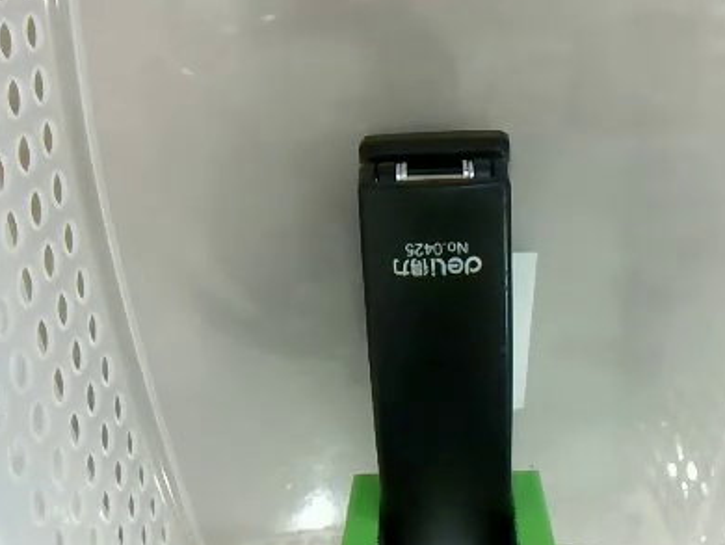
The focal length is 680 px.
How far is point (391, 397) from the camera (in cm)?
13.4
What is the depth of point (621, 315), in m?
0.183
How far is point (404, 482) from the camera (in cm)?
14.0
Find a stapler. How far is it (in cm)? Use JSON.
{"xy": [441, 404], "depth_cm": 13.5}
